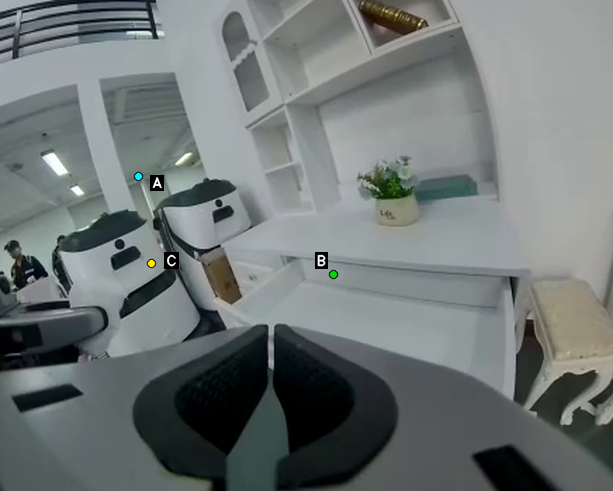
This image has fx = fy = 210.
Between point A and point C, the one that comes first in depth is point C.
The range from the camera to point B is 62.3 centimeters.
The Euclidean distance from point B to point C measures 100.6 centimeters.
